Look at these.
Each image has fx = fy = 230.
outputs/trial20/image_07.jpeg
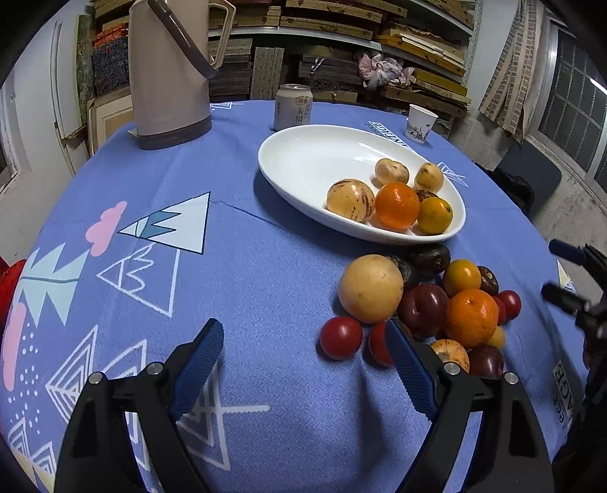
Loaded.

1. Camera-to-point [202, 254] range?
0.185 metres.
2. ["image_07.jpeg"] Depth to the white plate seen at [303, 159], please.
Somewhere near 0.288 metres.
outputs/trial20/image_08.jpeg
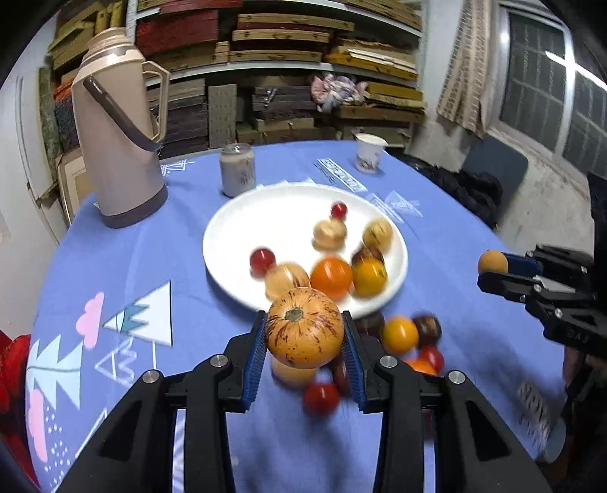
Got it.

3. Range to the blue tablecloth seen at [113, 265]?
Depth: 0.270 metres.
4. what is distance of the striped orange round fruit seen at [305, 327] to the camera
The camera is 0.095 metres from the striped orange round fruit seen at [305, 327].
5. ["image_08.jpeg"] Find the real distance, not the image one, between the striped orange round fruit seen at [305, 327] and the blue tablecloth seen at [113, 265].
Estimated: 0.343 metres.
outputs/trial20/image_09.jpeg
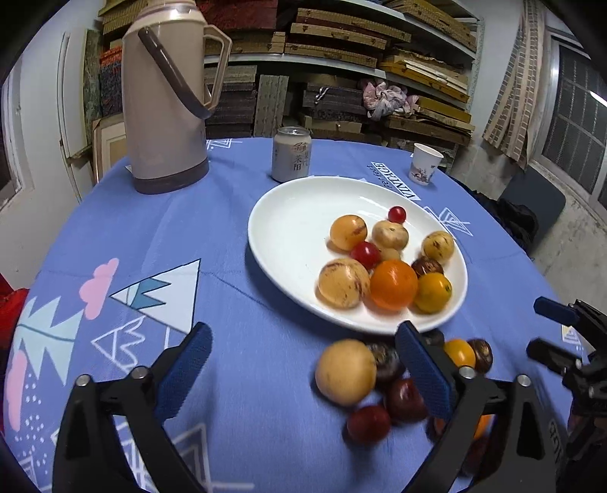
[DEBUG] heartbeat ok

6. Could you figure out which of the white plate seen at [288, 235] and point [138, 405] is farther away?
I think the white plate seen at [288, 235].
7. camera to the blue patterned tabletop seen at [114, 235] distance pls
It's roughly 0.246 metres from the lens.
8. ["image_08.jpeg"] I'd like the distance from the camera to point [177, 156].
1.141 metres or so.
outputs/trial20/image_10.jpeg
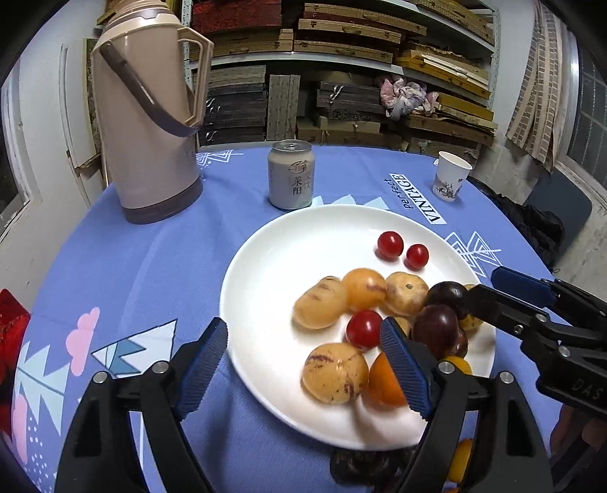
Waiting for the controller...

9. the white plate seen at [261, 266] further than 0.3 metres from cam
no
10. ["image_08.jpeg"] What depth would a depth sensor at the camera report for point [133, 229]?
Close to 0.335 metres.
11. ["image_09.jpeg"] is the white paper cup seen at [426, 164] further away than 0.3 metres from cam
yes
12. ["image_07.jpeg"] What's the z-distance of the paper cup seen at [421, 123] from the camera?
Roughly 0.421 metres from the viewpoint.
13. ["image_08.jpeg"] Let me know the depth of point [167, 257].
Roughly 0.290 metres from the viewpoint.
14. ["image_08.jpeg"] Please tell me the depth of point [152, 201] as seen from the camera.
0.362 metres or so.
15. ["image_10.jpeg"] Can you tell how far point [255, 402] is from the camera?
0.150 metres from the camera.
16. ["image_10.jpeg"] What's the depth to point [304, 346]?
Roughly 0.182 metres.
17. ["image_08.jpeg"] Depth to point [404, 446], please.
The depth is 0.041 metres.
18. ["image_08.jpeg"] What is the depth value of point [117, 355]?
Point [117, 355] sits about 0.178 metres away.
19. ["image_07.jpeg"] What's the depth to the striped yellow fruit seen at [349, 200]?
0.193 metres, roughly.
